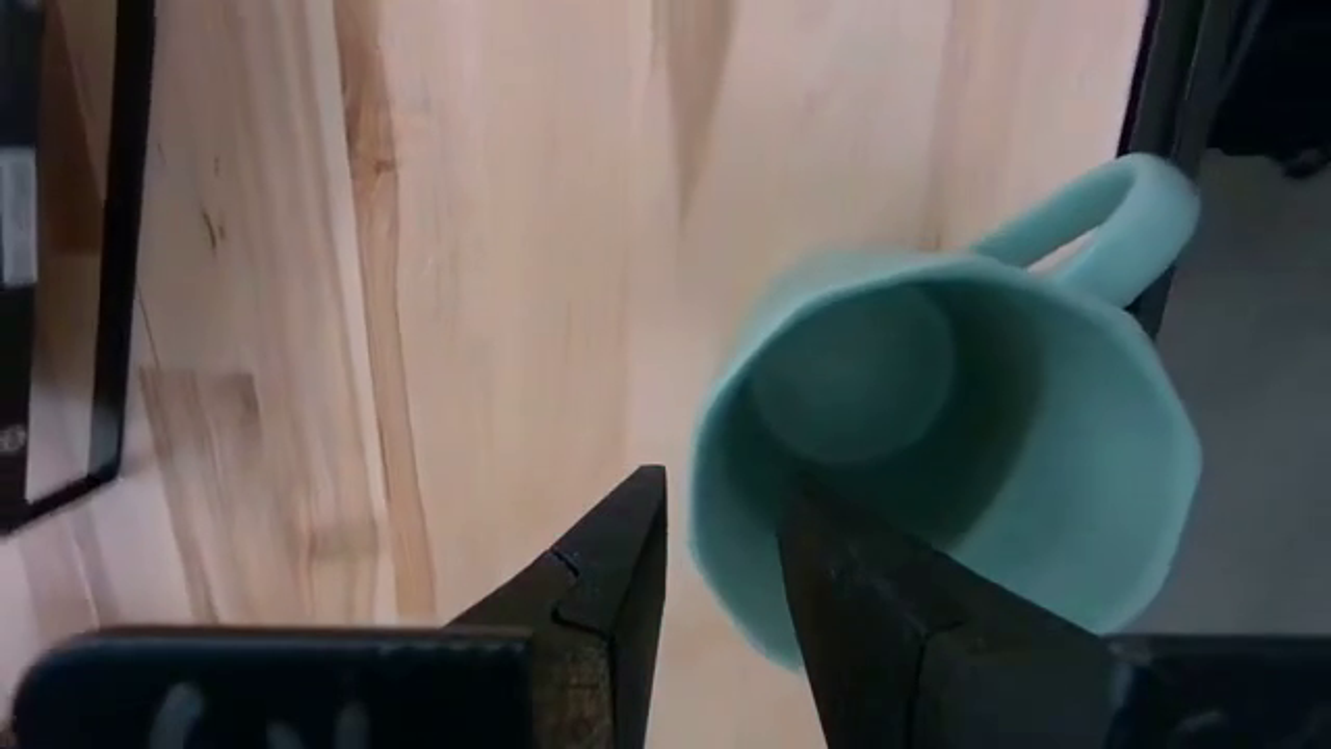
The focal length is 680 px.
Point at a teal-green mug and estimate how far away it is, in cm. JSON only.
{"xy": [947, 425], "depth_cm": 20.0}
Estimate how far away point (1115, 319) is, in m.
0.108
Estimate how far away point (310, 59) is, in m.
0.201
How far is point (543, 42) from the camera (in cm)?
19.4
